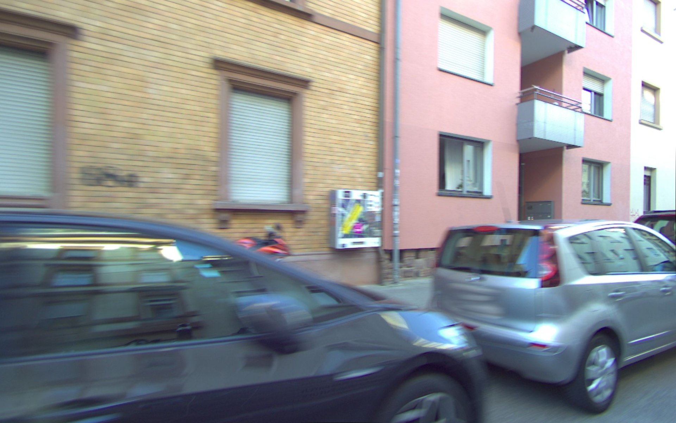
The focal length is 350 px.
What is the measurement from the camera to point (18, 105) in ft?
14.4

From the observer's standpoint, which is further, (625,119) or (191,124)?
(625,119)

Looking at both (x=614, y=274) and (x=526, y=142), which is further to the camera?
(x=526, y=142)

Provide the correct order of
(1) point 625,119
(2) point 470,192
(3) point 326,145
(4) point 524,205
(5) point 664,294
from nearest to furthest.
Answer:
(5) point 664,294 → (3) point 326,145 → (2) point 470,192 → (4) point 524,205 → (1) point 625,119

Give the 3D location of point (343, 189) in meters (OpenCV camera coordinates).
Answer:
(0.06, -0.42, 6.15)

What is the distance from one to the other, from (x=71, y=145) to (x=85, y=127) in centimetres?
29

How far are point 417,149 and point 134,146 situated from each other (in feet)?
17.2

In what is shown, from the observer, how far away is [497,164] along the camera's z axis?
8822mm

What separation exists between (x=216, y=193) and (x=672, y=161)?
60.5ft

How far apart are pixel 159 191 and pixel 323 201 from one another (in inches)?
107

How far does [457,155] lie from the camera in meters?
9.11

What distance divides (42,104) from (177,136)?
1610mm

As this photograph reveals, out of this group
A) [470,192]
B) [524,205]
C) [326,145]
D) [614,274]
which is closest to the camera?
[614,274]

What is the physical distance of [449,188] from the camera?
8569mm

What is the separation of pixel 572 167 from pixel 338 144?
27.0ft

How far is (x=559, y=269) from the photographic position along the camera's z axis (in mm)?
2776

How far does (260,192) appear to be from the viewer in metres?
5.99

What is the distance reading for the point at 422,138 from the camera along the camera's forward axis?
751 centimetres

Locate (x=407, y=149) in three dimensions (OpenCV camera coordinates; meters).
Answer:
(1.43, -1.31, 7.35)

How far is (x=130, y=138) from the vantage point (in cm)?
485

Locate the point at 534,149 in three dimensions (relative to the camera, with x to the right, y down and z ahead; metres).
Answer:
(6.14, -1.96, 10.96)

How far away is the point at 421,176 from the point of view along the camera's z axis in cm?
756
